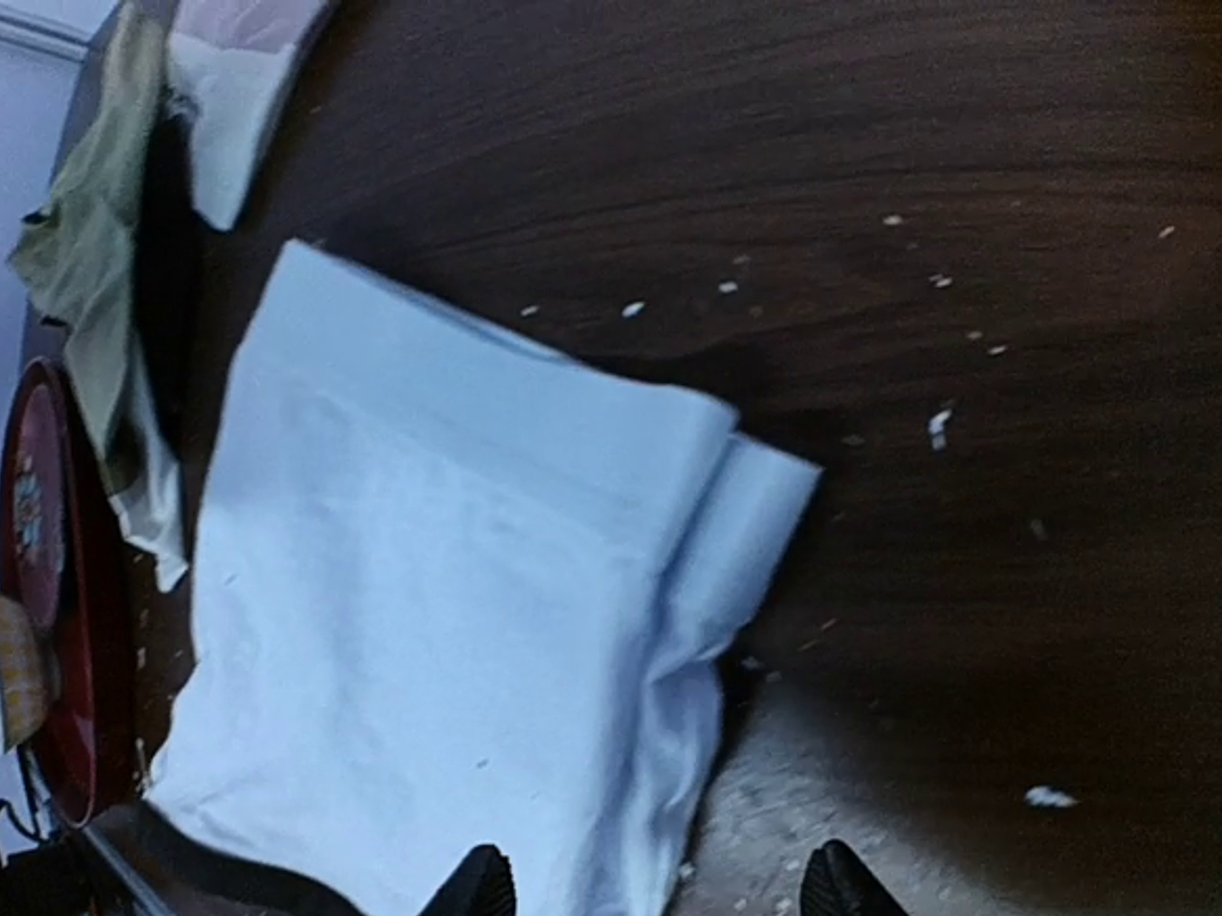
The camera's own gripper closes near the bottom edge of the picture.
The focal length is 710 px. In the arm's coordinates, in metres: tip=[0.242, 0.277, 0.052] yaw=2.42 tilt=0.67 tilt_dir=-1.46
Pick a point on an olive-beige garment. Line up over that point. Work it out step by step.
Olive-beige garment: at (82, 233)
Going straight down, the gripper lands at: (771, 780)
Error right in the image: about -0.303 m
Error up in the image: about 0.188 m
Image right, in the arm's axes = (cos(yaw), sin(yaw)) = (cos(2.42), sin(2.42)) = (-0.751, 0.661)
Image up, in the arm's axes = (-sin(yaw), cos(yaw)) = (-0.661, -0.751)
Move = error right * image right + error up * image up = -0.303 * (-0.751, 0.661) + 0.188 * (-0.661, -0.751) = (0.103, -0.341) m
Target = tip + move = (0.242, 0.277) + (0.103, -0.341) = (0.345, -0.064) m
Length of the move = sqrt(0.103^2 + (-0.341)^2) = 0.356 m
Already lined up (within 0.02 m)? 0.356 >= 0.02, so no
